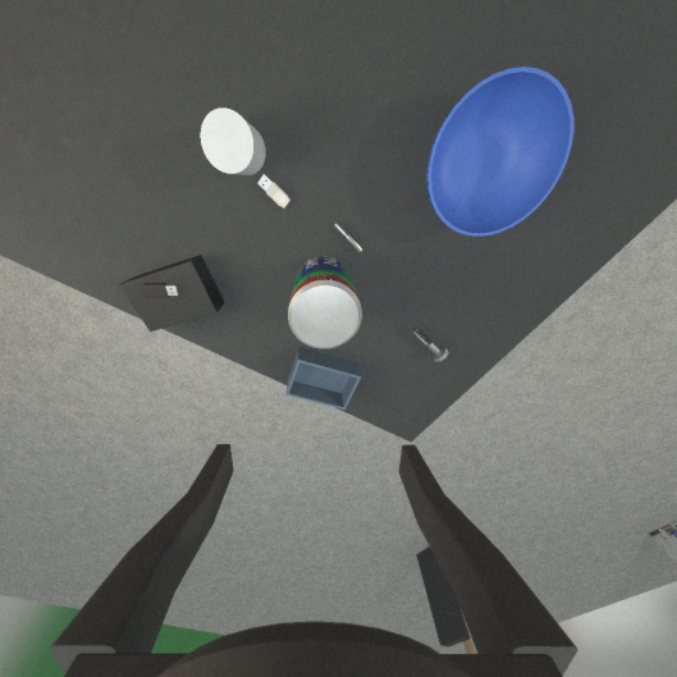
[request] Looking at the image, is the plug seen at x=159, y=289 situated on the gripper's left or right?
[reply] left
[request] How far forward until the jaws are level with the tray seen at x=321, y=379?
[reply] 30.0cm
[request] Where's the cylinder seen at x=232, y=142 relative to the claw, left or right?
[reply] left
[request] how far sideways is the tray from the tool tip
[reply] right by 0.7cm
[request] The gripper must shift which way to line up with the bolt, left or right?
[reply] right
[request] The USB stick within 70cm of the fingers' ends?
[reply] yes
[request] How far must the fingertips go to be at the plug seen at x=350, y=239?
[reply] 27.8cm
